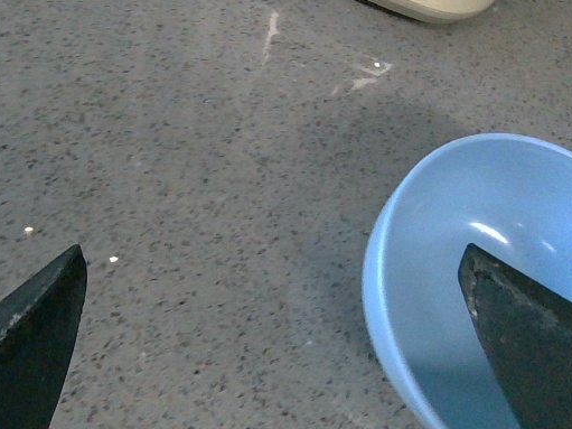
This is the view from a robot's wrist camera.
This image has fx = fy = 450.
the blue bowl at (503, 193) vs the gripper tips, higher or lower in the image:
higher
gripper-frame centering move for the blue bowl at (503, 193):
right 0.126 metres, down 0.049 metres
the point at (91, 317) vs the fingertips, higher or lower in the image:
lower
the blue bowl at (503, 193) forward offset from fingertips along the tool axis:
0.102 metres
